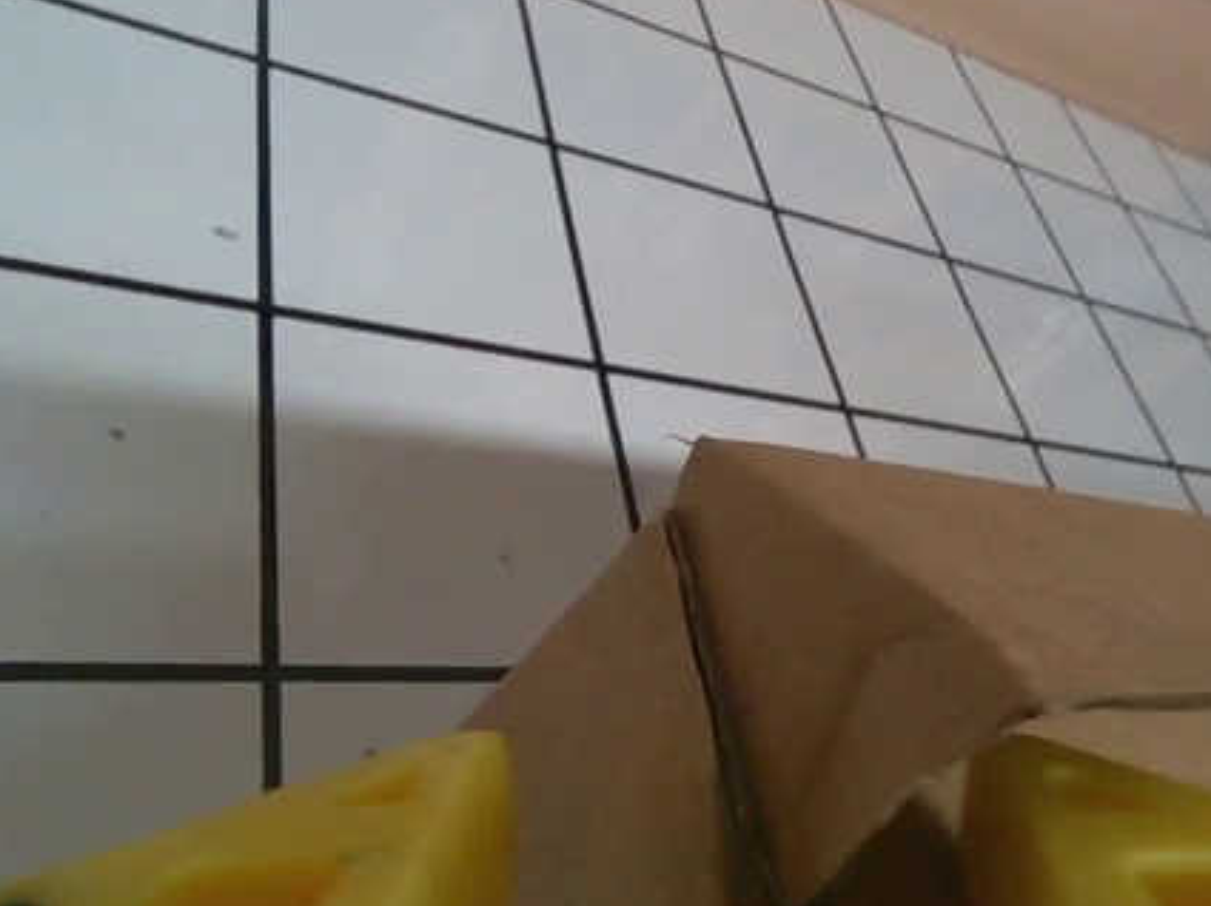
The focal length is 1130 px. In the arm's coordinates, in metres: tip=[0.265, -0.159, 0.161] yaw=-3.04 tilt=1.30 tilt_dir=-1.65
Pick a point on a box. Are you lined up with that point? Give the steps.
Box: at (1092, 599)
Going straight down, the gripper lands at: (735, 790)
Error right in the picture: about 0.025 m
Error up in the picture: about 0.016 m
Picture right, in the arm's axes = (cos(yaw), sin(yaw)) = (cos(-3.04), sin(-3.04)) = (-0.995, -0.101)
Picture up, in the arm's axes = (-sin(yaw), cos(yaw)) = (0.101, -0.995)
Move = error right * picture right + error up * picture up = 0.025 * (-0.995, -0.101) + 0.016 * (0.101, -0.995) = (-0.023, -0.018) m
Target = tip + move = (0.265, -0.159) + (-0.023, -0.018) = (0.242, -0.177) m
Length of the move = sqrt((-0.023)^2 + (-0.018)^2) = 0.029 m
Lined up (within 0.02 m)? 0.029 >= 0.02, so no
